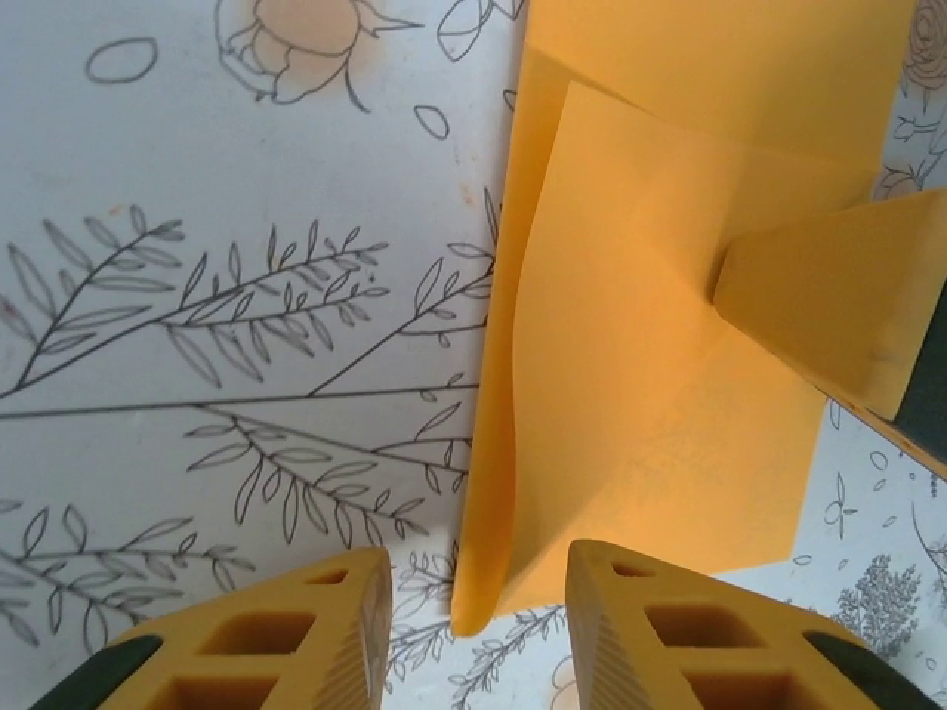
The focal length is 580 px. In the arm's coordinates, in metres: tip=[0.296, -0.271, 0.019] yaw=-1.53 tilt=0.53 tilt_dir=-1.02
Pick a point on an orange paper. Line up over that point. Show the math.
Orange paper: pixel (780, 77)
Spot straight below the gripper: (452, 544)
Gap right in the image ≈ 0.073 m
Gap up in the image ≈ 0.083 m
Image right, in the arm's axes = (cos(yaw), sin(yaw)) = (cos(-1.53), sin(-1.53)) = (0.041, -0.999)
Image up, in the arm's axes = (-sin(yaw), cos(yaw)) = (0.999, 0.041)
Move = gap right × image right + gap up × image up = 0.073 × (0.041, -0.999) + 0.083 × (0.999, 0.041) = (0.086, -0.070) m
New position = tip + move = (0.296, -0.271) + (0.086, -0.070) = (0.382, -0.341) m
Length of the move = √(0.086² + (-0.070)²) = 0.111 m
Lined up before moving (within 0.02 m)? 0.111 ≥ 0.02, so no
